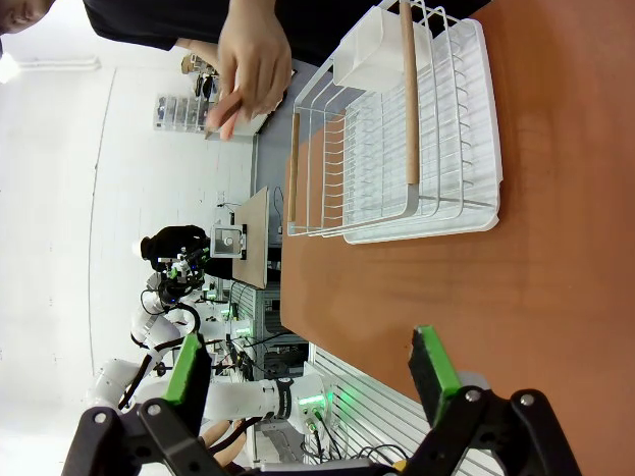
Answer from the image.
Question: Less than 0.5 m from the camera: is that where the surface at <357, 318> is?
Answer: Nope

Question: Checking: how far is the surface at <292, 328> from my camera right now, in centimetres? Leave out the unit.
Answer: 112.1

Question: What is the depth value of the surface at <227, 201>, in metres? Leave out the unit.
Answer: 5.467

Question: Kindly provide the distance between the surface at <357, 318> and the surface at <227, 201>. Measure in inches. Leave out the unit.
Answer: 196.4

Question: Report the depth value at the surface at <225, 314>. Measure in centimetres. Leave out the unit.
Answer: 283.1

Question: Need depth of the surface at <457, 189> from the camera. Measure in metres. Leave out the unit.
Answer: 0.483

